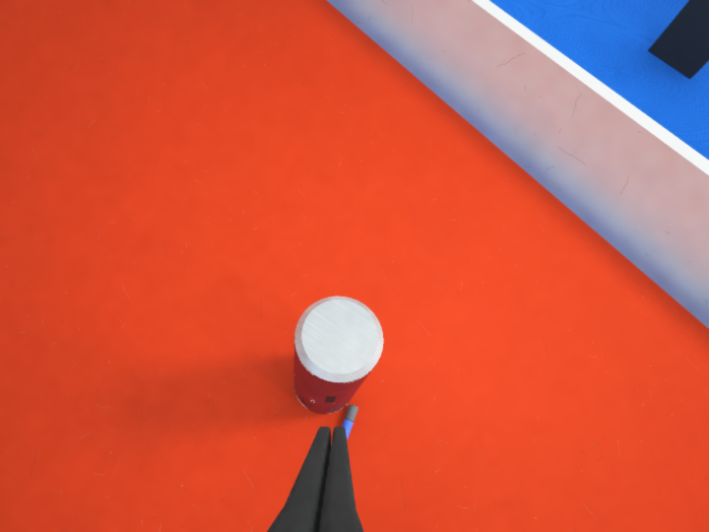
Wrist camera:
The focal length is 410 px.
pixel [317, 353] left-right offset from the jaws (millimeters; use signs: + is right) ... -14
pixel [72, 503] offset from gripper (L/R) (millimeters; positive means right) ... -197
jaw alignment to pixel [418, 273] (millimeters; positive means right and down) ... (71, -49)
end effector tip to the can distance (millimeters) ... 87
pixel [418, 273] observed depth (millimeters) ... 419
